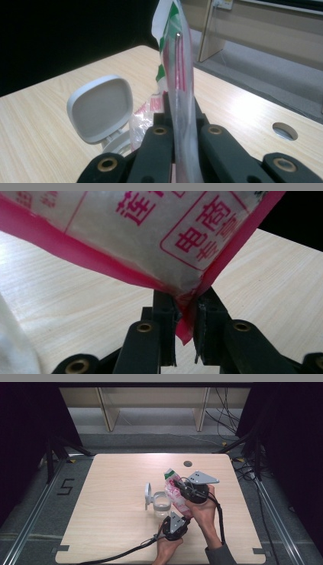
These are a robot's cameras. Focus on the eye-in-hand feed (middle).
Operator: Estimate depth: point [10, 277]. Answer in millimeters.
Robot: Approximately 204 mm.
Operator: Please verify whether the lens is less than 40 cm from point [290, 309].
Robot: Yes
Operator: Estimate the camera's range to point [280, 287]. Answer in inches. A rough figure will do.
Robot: 8 in or so.
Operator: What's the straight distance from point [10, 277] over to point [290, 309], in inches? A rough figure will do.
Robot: 11 in
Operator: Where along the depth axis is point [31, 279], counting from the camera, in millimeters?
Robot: Roughly 203 mm.
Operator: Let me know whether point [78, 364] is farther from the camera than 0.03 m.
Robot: Yes
